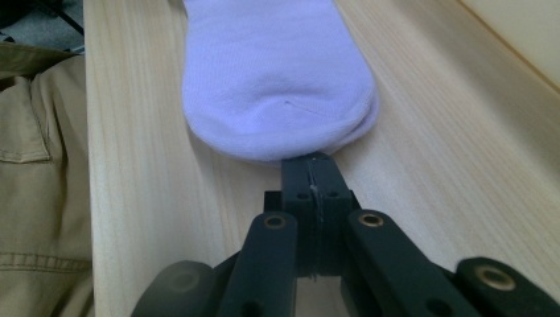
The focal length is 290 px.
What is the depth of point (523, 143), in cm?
11.1
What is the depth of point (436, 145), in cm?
11.6
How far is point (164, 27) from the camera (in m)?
0.174
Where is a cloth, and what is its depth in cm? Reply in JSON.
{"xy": [45, 223], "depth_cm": 19.6}
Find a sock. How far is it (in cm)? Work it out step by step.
Location: (280, 93)
Edge pixels: (184, 81), (373, 81)
Apparent span = 373 − 184 = 189 px
True span ≈ 8.2 cm
Distance from the camera = focal length × true span ÷ apparent span = 290 × 8.2 ÷ 189 = 12.6 cm
